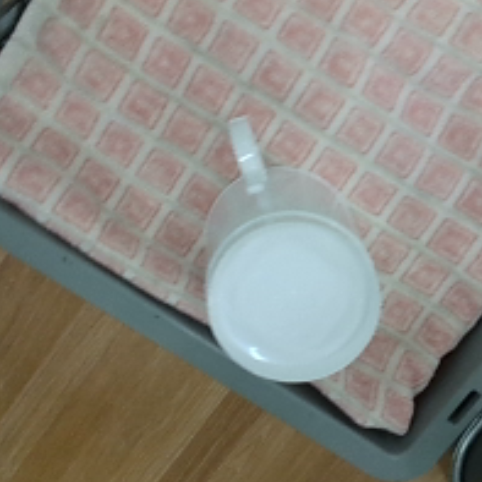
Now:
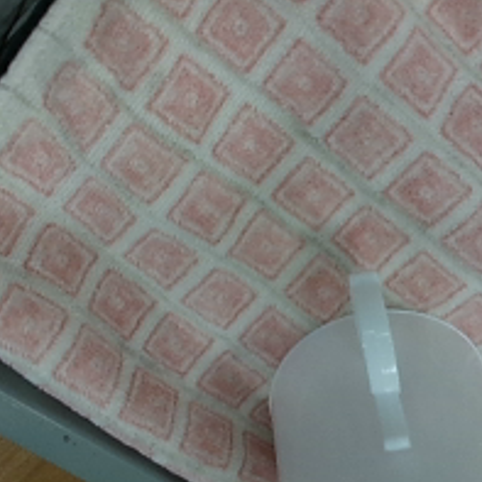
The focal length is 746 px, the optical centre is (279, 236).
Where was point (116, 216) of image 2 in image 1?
[87, 117]
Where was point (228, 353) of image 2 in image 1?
[172, 213]
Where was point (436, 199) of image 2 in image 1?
[283, 80]
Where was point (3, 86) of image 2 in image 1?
[13, 39]
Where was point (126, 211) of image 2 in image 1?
[92, 110]
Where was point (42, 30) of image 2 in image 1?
[33, 3]
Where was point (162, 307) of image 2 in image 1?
[124, 182]
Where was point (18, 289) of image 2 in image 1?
[27, 158]
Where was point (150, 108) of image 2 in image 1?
[99, 39]
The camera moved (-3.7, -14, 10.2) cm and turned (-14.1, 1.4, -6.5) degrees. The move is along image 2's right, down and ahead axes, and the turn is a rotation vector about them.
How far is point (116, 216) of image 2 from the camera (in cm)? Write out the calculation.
Match in image 1: (87, 117)
Lens distortion: small
Without the rotation = (87, 117) rotated by (14.1, -1.4, 6.5) degrees = (79, -109)
Parallax in y = -109 − 216 = -325 px
Pixels from centre = -109 − 236 = -345 px
Depth = (focal length × move down − pixels from centre × move ahead) / parallax = (746 × (-14) − (-345) × 10.2) / (-325) = (-10444 − (-3519)) / (-325) = -6925 / (-325) = 21.3 cm
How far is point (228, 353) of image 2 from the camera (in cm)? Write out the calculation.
Match in image 1: (172, 213)
Lens distortion: small
Without the rotation = (172, 213) rotated by (14.1, -1.4, 6.5) degrees = (163, 10)
Parallax in y = 10 − 353 = -343 px
Pixels from centre = 10 − 236 = -226 px
Depth = (focal length × move down − pixels from centre × move ahead) / parallax = (746 × (-14) − (-226) × 10.2) / (-343) = (-10444 − (-2305.2)) / (-343) = -8138.8 / (-343) = 23.7 cm
